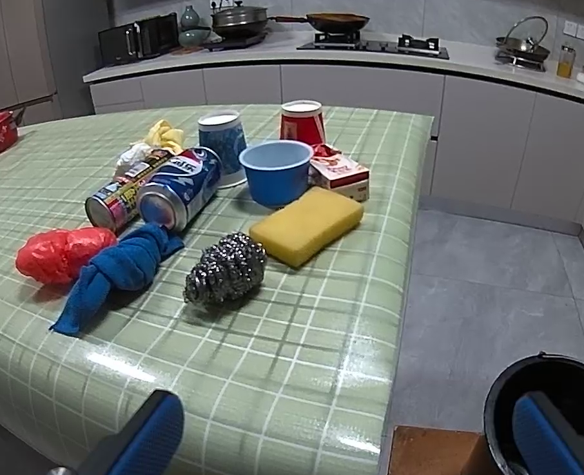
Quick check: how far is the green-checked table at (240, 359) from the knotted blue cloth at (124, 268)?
13.0 cm
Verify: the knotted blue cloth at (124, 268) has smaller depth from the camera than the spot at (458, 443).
Yes
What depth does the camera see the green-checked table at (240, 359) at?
26.9 cm
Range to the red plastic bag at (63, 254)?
33.4 cm
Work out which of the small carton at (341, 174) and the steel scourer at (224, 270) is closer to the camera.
The steel scourer
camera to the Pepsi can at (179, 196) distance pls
37.7 cm
